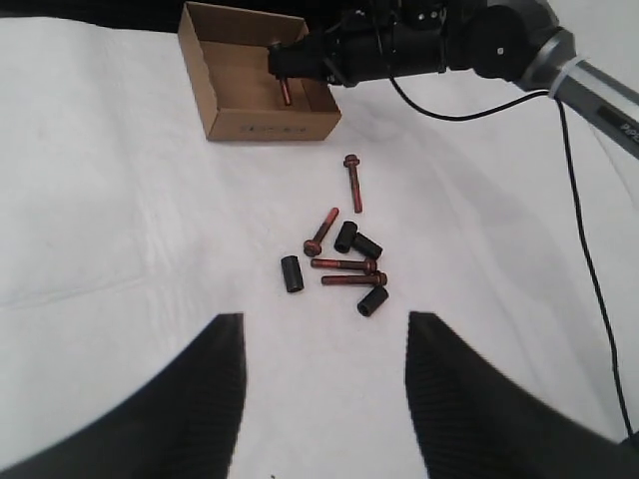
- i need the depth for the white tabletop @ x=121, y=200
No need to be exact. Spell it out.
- forty-five centimetres
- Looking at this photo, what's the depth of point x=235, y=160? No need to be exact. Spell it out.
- fifty-three centimetres
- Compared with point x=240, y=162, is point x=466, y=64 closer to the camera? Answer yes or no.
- yes
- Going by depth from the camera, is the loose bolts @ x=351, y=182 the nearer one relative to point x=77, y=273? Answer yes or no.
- no
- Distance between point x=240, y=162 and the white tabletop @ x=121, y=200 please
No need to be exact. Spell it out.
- thirteen centimetres
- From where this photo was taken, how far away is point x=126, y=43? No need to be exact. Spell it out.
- fifty-four centimetres
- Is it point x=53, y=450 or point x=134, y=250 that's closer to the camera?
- point x=53, y=450
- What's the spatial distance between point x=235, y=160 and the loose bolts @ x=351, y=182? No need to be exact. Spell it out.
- fourteen centimetres
